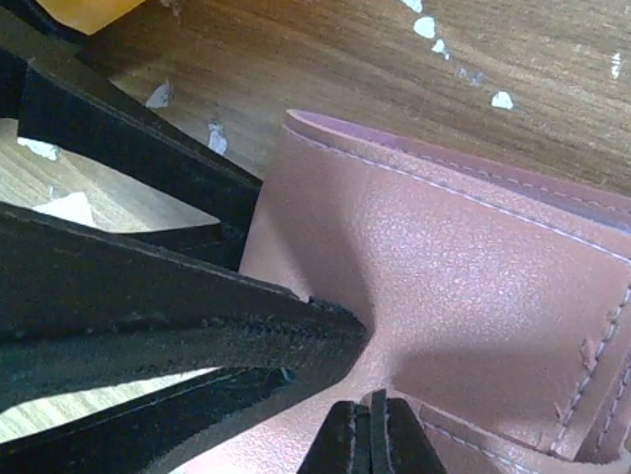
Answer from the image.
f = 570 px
### Roughly how far is the surface at <98, 120> from the surface at <359, 251> in the actual scene?
The vector from the surface at <98, 120> to the surface at <359, 251> has a length of 49 mm.

### How far back from the lens is the surface at <134, 82>?
The surface at <134, 82> is at a depth of 160 mm.

### Is the surface at <98, 120> or the surface at <381, 451> the nearer one?
Of the surface at <381, 451> and the surface at <98, 120>, the one nearer the lens is the surface at <381, 451>.

